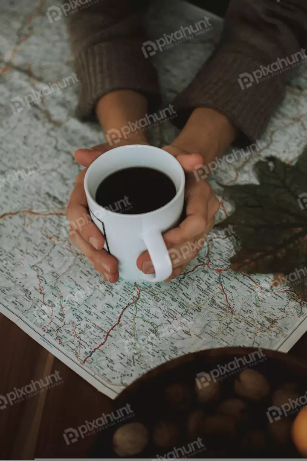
[INFO] the white ceramic mug grasp width: 8.2 centimeters.
[INFO] the walnut @ (x=252, y=385) grasp width: 2.8 centimeters.
[INFO] the walnut @ (x=252, y=385) range from camera: 42.9 centimeters.
